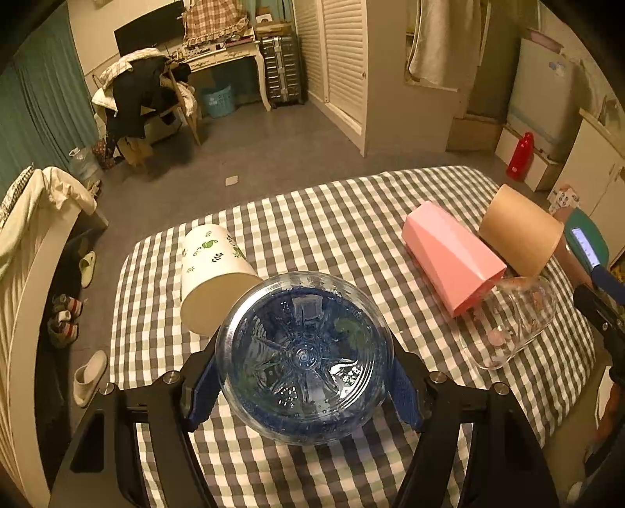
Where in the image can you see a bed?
(24, 242)

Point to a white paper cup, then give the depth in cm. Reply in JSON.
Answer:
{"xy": [212, 273], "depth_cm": 15.1}

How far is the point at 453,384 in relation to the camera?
6.6 cm

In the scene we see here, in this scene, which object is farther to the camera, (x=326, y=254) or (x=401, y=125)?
(x=401, y=125)

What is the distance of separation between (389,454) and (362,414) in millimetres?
98

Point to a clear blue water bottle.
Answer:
(304, 357)

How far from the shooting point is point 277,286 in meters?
0.101

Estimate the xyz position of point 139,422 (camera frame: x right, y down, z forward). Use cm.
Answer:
(-5.8, 5.4, 5.6)

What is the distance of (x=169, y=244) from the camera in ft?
0.869

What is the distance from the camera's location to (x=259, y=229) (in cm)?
26.4

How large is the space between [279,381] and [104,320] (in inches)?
44.76

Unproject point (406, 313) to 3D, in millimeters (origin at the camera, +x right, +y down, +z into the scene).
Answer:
(90, 40, 195)

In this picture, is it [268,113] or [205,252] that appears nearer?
[205,252]

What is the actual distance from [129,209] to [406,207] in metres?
1.591

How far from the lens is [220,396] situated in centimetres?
16.7

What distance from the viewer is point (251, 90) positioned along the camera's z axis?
1871 mm

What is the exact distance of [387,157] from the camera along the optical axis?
4.076 ft

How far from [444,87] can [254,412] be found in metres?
1.516

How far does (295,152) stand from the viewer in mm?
1331

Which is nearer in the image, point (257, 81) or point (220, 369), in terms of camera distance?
point (220, 369)
